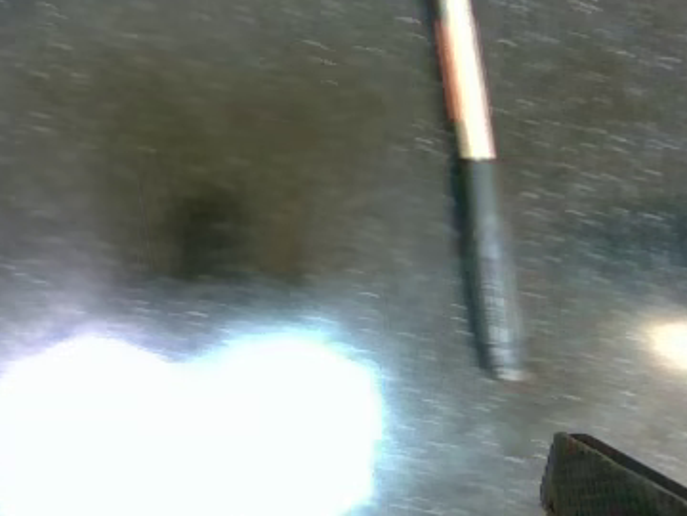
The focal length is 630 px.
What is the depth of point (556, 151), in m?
0.225
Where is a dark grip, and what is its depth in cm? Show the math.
Location: (485, 236)
Edge pixels: (473, 161), (505, 379)
Size in the image = √((505 − 473)² + (379 − 161)²) = 220 px
Real size ≈ 7.9 cm
Distance from the camera = focal length × real size ÷ size in the image = 630 × 7.9 ÷ 220 = 22.6 cm
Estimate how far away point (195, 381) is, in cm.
22.0
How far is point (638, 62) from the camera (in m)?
0.226
